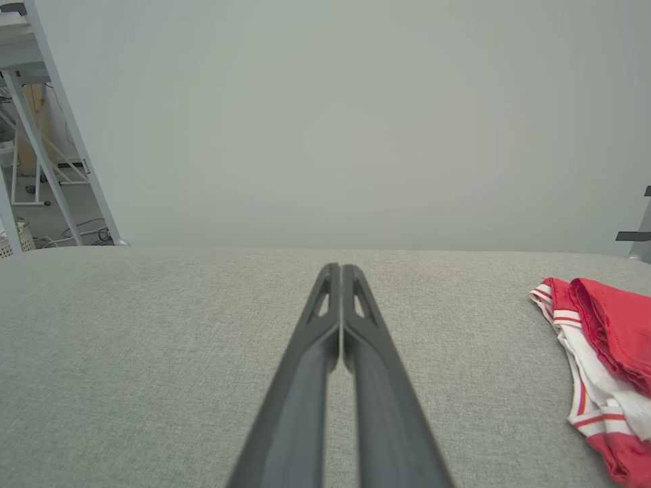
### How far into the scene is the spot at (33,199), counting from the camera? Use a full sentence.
The spot at (33,199) appears at a camera distance of 2.272 m.

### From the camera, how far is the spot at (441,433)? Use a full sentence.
The distance between the camera and the spot at (441,433) comes out to 0.226 m.

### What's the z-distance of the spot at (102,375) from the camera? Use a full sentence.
The spot at (102,375) sits 0.293 m from the camera.

